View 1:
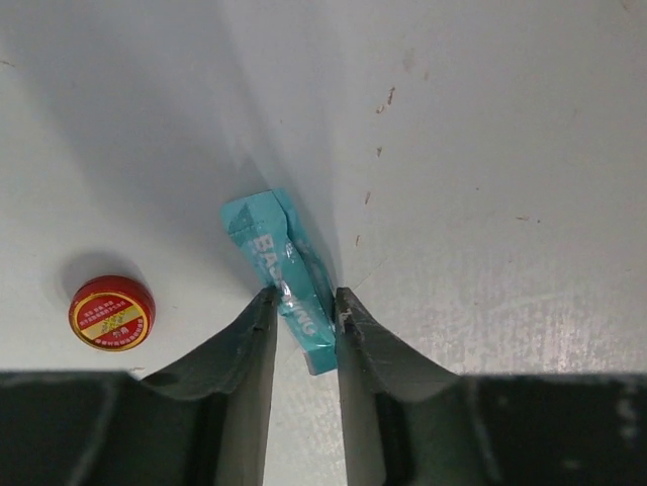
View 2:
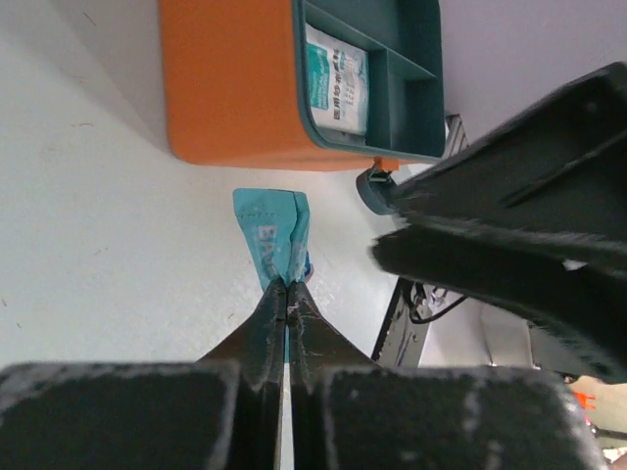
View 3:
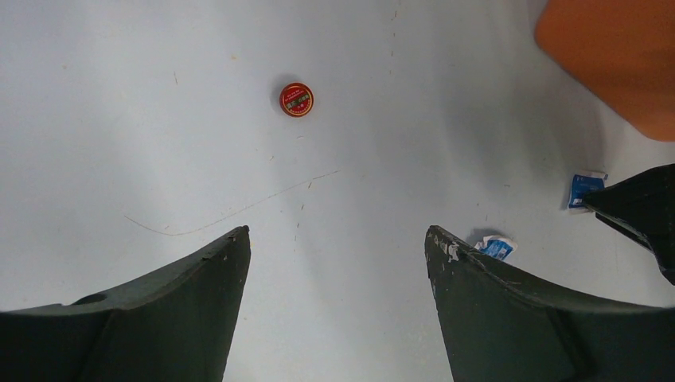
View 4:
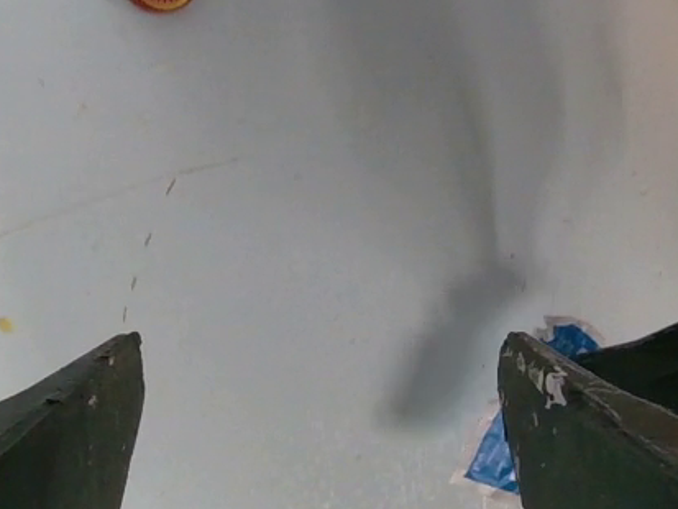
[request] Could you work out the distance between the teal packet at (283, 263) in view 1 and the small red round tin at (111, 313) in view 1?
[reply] The teal packet at (283, 263) in view 1 and the small red round tin at (111, 313) in view 1 are 5.7 cm apart.
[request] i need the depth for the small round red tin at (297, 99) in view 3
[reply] From where the picture was taken, the small round red tin at (297, 99) in view 3 is about 26.4 cm away.
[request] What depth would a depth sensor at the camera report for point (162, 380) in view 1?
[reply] Point (162, 380) in view 1 appears at a camera distance of 7.3 cm.
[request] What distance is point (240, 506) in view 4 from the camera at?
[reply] The distance between the lens and point (240, 506) in view 4 is 28.1 cm.
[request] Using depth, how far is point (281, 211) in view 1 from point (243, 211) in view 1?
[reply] The distance of point (281, 211) in view 1 from point (243, 211) in view 1 is about 1.2 cm.
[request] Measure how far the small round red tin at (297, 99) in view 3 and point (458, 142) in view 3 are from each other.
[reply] As the crow flies, the small round red tin at (297, 99) in view 3 to point (458, 142) in view 3 is 15.2 cm.
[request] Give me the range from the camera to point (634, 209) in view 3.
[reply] The depth of point (634, 209) in view 3 is 29.8 cm.
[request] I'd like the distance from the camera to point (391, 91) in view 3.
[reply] Point (391, 91) in view 3 appears at a camera distance of 29.0 cm.
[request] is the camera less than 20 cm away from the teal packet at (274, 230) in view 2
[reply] yep
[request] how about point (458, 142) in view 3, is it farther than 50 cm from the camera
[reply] nope
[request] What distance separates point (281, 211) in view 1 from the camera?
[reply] Measured from the camera, point (281, 211) in view 1 is 13.2 cm away.
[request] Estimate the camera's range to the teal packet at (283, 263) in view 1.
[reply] Seen from the camera, the teal packet at (283, 263) in view 1 lies at a depth of 13.6 cm.
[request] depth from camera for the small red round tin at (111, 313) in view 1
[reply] The estimated depth of the small red round tin at (111, 313) in view 1 from the camera is 13.5 cm.
